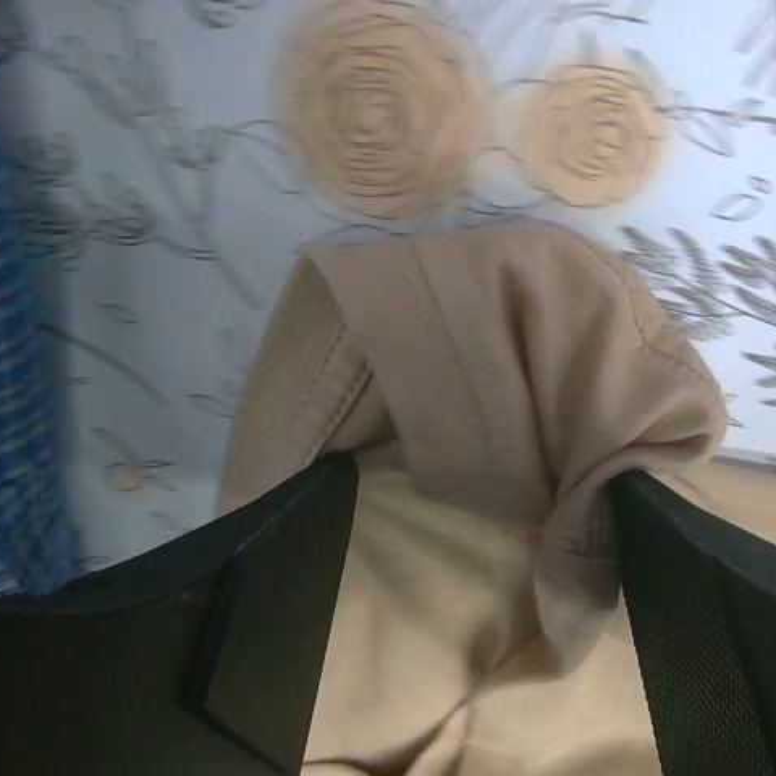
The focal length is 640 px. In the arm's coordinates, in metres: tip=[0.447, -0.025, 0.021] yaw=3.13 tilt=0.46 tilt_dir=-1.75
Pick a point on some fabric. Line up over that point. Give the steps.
Fabric: pixel (25, 532)
Where the gripper would land: (474, 470)
Error right in the picture ≈ -0.090 m
Error up in the picture ≈ 0.001 m
Picture right, in the arm's axes = (cos(yaw), sin(yaw)) = (cos(3.13), sin(3.13)) = (-1.000, 0.012)
Picture up, in the arm's axes = (-sin(yaw), cos(yaw)) = (-0.012, -1.000)
Move = error right × picture right + error up × picture up = -0.090 × (-1.000, 0.012) + 0.001 × (-0.012, -1.000) = (0.090, -0.002) m
Goal = tip + move = (0.447, -0.025) + (0.090, -0.002) = (0.537, -0.027) m
Distance to move = √(0.090² + (-0.002)²) = 0.090 m
Lined up to begin with (within 0.02 m)? 0.090 ≥ 0.02, so no
